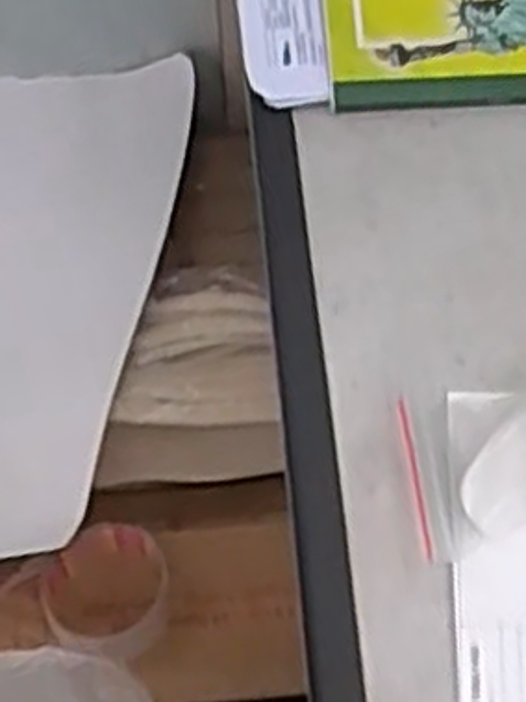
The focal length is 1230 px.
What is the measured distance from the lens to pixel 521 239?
0.566 meters

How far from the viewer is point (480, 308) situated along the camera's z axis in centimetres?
55.0

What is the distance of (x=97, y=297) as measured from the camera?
35.53 inches

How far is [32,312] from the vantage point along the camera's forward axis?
2.948 feet

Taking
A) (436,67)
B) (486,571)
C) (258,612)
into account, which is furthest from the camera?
(258,612)

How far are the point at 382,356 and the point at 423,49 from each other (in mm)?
167

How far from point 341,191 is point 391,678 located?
0.738 ft

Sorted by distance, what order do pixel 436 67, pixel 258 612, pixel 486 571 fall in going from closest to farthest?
pixel 486 571 < pixel 436 67 < pixel 258 612

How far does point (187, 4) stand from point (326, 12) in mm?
422

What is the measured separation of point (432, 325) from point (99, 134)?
0.538 m

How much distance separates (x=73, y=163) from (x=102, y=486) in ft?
0.869

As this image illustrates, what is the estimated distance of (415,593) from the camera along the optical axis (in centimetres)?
48.6

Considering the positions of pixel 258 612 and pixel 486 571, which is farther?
pixel 258 612

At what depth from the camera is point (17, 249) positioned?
0.931 meters

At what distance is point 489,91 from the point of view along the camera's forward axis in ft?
1.968

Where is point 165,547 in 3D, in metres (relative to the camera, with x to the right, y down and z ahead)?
(-0.067, 0.138, 0.887)

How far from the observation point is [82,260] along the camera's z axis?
0.924m

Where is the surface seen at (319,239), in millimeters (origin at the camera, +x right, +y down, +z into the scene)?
(26, -51, 562)

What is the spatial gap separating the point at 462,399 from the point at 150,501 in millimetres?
438

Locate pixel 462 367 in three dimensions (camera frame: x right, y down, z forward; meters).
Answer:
(0.088, 0.007, 0.537)

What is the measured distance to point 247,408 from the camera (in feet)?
2.864
